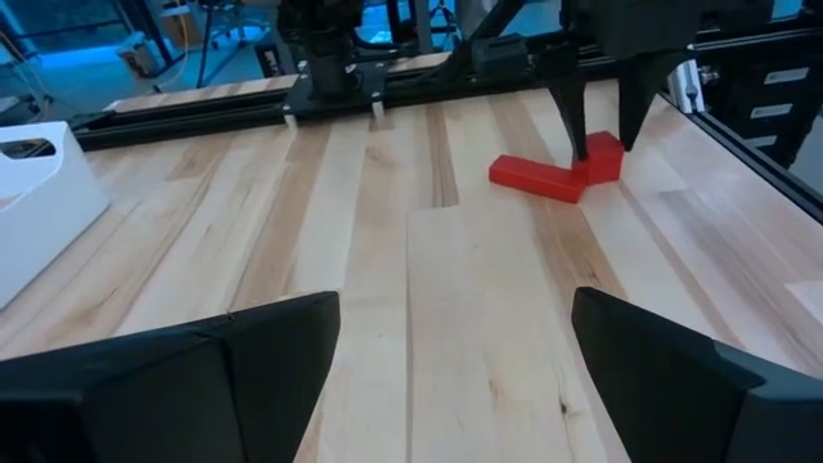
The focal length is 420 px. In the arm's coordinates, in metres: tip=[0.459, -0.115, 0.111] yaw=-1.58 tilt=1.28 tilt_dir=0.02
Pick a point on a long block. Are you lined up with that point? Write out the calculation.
Long block: at (536, 179)
Spot straight below the gripper: below the image
Error right in the image ≈ 0.075 m
Error up in the image ≈ 0.217 m
Image right, in the arm's axes = (cos(yaw), sin(yaw)) = (cos(-1.58), sin(-1.58)) = (-0.009, -1.000)
Image up, in the arm's axes = (-sin(yaw), cos(yaw)) = (1.000, -0.009)
Move = error right · image right + error up · image up = 0.075 · (-0.009, -1.000) + 0.217 · (1.000, -0.009) = (0.216, -0.077) m
Target = tip + move = (0.459, -0.115) + (0.216, -0.077) = (0.675, -0.192) m
Length of the move = √(0.216² + (-0.077)²) = 0.229 m
Lined up (within 0.02 m)? 0.229 ≥ 0.02, so no
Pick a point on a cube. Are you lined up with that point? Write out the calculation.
Cube: at (601, 160)
Spot straight below the gripper: below the image
Error right in the image ≈ 0.126 m
Error up in the image ≈ 0.220 m
Image right, in the arm's axes = (cos(yaw), sin(yaw)) = (cos(-1.58), sin(-1.58)) = (-0.009, -1.000)
Image up, in the arm's axes = (-sin(yaw), cos(yaw)) = (1.000, -0.009)
Move = error right · image right + error up · image up = 0.126 · (-0.009, -1.000) + 0.220 · (1.000, -0.009) = (0.219, -0.128) m
Target = tip + move = (0.459, -0.115) + (0.219, -0.128) = (0.678, -0.243) m
Length of the move = √(0.219² + (-0.128)²) = 0.254 m
Lined up (within 0.02 m)? 0.254 ≥ 0.02, so no
